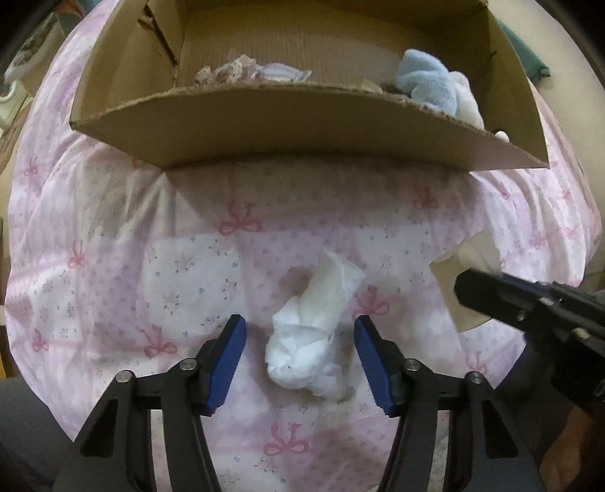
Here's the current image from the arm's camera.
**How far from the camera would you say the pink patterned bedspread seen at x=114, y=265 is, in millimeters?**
About 109 millimeters from the camera.

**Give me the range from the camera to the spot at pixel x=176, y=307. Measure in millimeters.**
115 millimeters.

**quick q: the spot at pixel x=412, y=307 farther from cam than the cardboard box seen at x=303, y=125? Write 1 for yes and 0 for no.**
1

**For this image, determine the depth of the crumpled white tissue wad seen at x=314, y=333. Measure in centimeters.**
Looks like 10.1 centimeters.

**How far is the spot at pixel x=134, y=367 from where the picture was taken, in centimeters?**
Maybe 10.4 centimeters.

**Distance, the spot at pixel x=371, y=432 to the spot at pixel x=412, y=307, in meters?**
Just about 0.082 meters.

